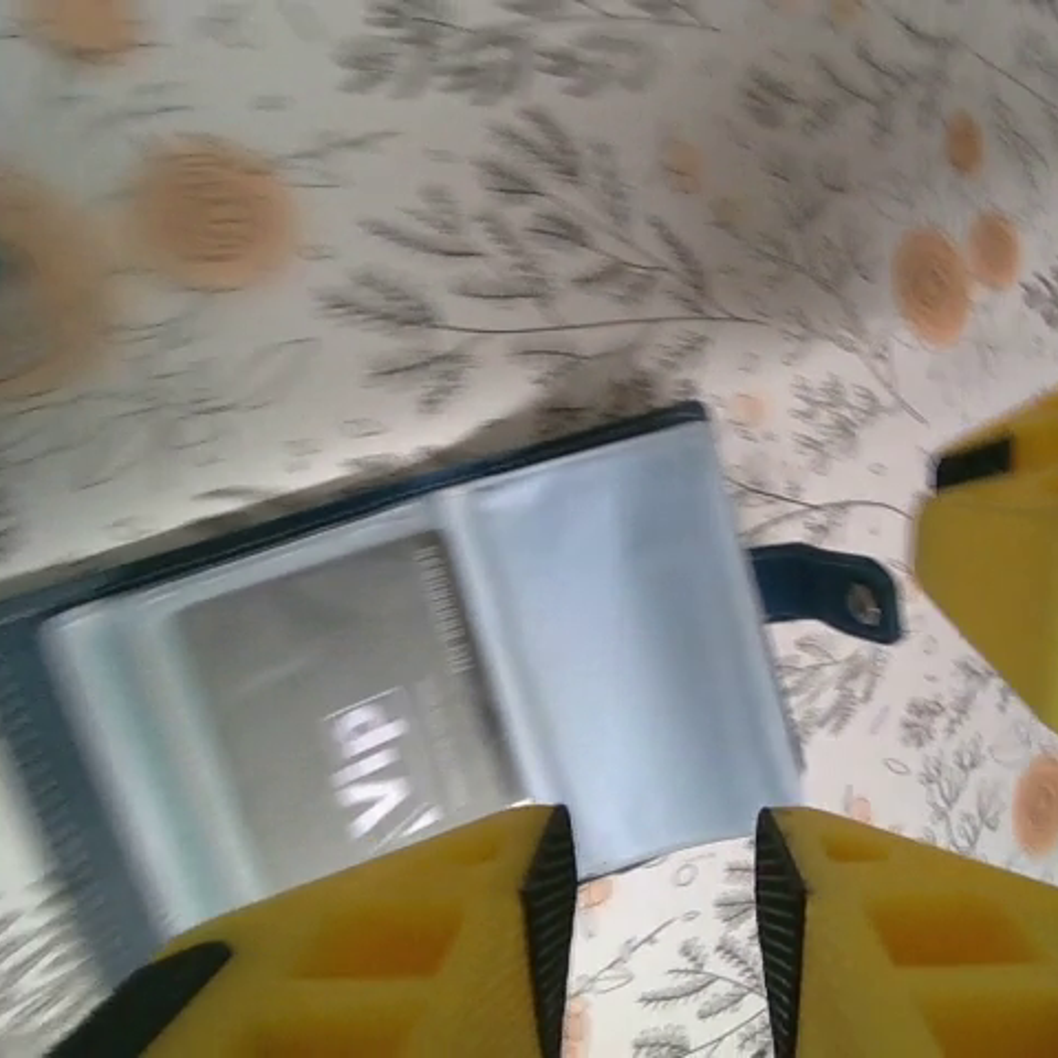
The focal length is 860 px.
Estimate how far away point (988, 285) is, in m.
0.308
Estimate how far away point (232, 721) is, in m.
0.159
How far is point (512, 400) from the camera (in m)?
0.202
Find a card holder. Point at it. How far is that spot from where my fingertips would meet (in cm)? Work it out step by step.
Where the fingertips would meet: at (665, 844), depth ≈ 9.4 cm
Card holder: at (241, 715), depth ≈ 16.0 cm
Forward = object depth − fingertip depth = 16.0 − 9.4 = 6.6 cm
Right of the fingertips ≈ -7.8 cm
Down from the fingertips ≈ 0.0 cm
Straight-line distance = √(forward² + right² + down²) = √(6.6² + (-7.8)² + 0.0²) = 10.2 cm
